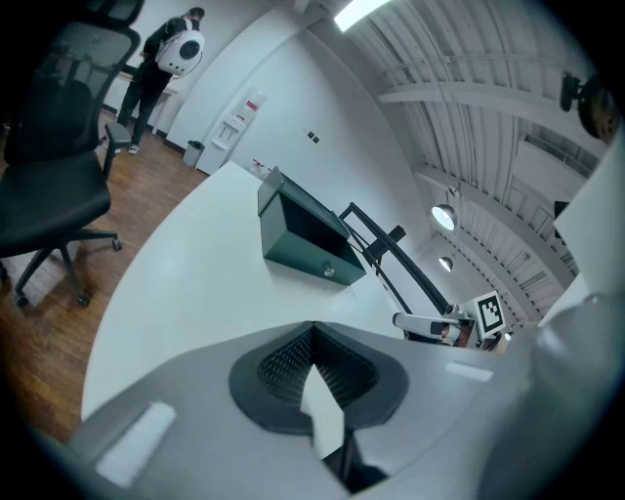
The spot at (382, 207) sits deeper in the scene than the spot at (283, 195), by 8.9 feet.
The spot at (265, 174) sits 6.6 feet from the camera.
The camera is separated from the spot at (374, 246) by 7.0 feet.
